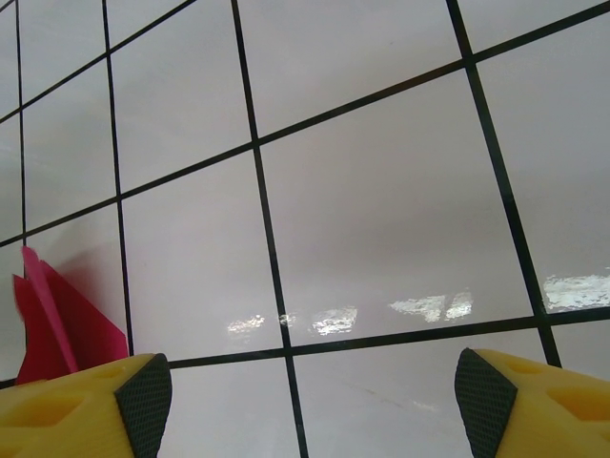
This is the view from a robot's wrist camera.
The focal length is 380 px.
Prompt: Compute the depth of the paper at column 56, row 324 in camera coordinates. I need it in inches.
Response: about 9 inches

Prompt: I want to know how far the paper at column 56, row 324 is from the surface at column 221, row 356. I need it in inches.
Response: about 4 inches

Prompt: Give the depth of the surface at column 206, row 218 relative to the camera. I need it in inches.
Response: about 8 inches

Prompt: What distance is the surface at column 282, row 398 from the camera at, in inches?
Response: about 7 inches

